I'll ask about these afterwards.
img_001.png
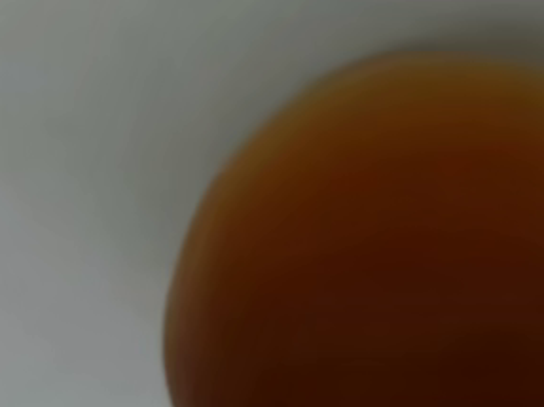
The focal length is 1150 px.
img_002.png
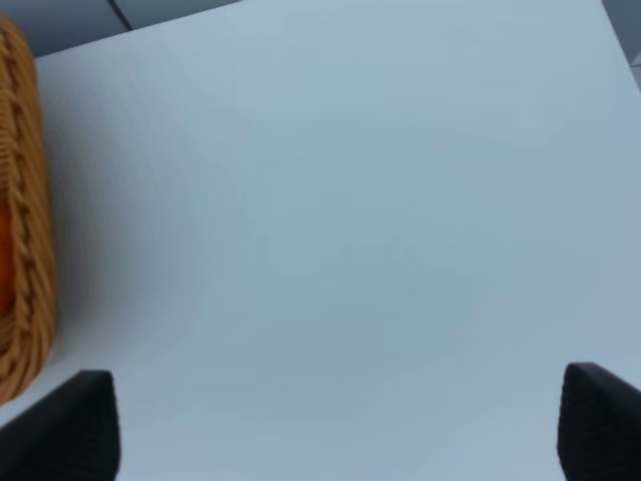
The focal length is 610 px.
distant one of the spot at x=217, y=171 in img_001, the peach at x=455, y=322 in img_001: The spot at x=217, y=171 in img_001
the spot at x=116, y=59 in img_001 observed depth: 17.2 cm
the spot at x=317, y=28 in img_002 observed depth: 37.9 cm
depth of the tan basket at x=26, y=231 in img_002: 28.4 cm
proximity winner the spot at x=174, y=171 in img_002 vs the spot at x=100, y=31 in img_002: The spot at x=174, y=171 in img_002
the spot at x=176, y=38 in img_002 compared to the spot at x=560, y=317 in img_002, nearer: The spot at x=560, y=317 in img_002
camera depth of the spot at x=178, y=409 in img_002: 32.5 cm
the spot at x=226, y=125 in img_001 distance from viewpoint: 17.4 cm
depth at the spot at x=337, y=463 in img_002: 31.6 cm
